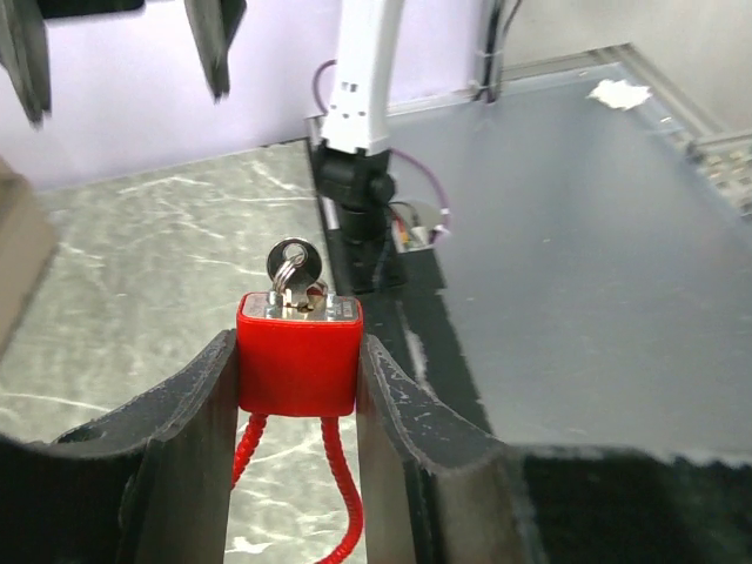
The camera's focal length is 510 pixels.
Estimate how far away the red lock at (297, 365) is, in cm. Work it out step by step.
True span ≈ 3.0 cm
Opposite edges: (296, 416), (300, 308)
Apparent span = sqrt((300 - 296)^2 + (416 - 308)^2) = 108 px
Distance from the camera = focal length * true span / apparent span = 510 * 3.0 / 108 = 14.2 cm
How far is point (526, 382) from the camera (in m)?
0.522
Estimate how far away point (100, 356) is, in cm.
61.8
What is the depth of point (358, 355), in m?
0.131
